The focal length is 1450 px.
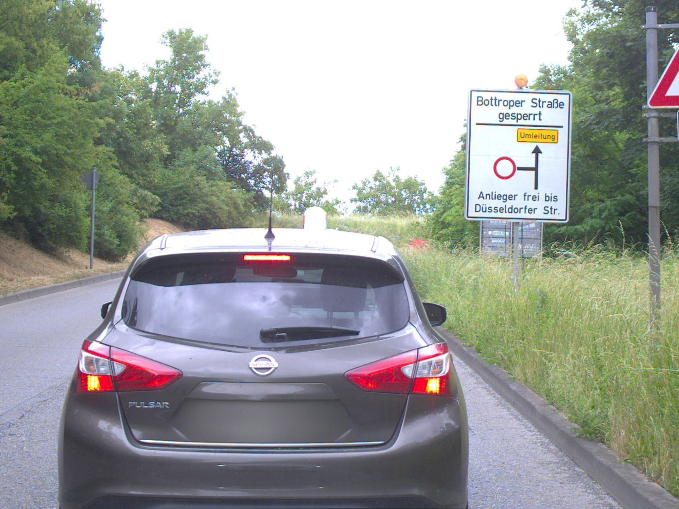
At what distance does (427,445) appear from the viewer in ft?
19.2

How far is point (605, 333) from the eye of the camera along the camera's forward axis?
1187 cm

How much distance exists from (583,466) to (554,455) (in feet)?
1.88

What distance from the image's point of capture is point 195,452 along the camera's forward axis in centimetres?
579

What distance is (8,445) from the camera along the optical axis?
10.0 meters

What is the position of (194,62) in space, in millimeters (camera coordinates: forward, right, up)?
(78340, -7828, 10290)

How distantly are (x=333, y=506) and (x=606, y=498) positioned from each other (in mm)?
3164

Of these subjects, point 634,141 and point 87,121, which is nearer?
point 87,121

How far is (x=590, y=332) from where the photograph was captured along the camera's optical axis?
12.2 metres

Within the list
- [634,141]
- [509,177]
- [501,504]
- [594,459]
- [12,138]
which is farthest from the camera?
[634,141]

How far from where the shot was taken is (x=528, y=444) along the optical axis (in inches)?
420

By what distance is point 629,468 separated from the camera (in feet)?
27.9

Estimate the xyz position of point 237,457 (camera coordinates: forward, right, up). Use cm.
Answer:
(575, -40, -80)

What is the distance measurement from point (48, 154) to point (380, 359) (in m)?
28.7

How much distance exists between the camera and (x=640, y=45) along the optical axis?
30.8 metres

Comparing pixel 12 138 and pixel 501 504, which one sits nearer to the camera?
pixel 501 504

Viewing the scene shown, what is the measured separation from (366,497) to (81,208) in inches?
1498

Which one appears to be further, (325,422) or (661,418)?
(661,418)

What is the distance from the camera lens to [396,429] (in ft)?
19.2

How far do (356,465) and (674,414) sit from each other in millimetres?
3028

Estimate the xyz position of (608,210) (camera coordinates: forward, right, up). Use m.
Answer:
(33.31, 6.18, 1.00)

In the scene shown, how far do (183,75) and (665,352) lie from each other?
69.4 meters

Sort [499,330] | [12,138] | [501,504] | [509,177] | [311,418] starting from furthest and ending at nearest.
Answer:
[12,138] > [509,177] > [499,330] > [501,504] > [311,418]
